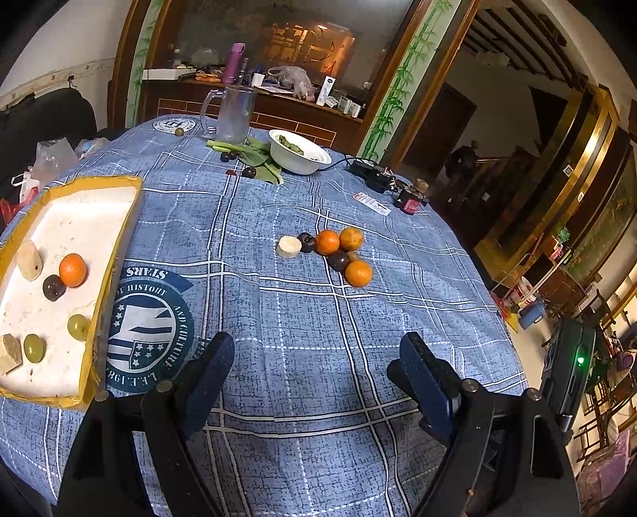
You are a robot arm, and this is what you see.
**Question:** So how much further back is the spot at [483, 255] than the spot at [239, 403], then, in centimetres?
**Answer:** 184.2 centimetres

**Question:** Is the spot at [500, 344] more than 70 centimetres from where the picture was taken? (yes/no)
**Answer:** no

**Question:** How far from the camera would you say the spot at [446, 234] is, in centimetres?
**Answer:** 51.3 centimetres

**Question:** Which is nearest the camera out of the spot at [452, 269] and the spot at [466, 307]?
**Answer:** the spot at [466, 307]

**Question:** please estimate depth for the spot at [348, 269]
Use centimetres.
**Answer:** 30.6 centimetres

